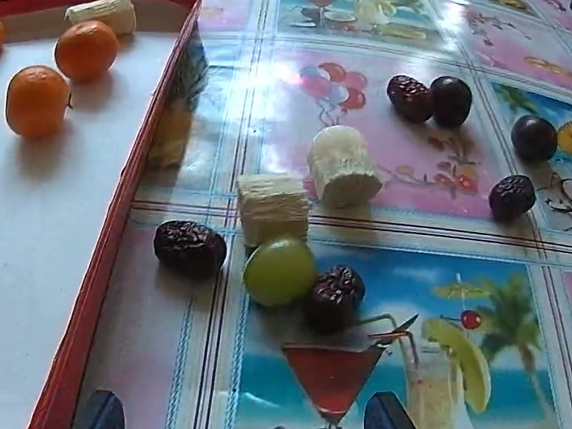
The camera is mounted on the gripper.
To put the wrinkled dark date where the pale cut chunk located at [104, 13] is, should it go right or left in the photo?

Left.

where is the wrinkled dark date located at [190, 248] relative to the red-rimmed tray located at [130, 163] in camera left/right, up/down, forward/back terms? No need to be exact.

Right 23 mm, down 32 mm, back 2 mm.

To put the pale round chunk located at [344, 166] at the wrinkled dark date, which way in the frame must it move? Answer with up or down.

Down.

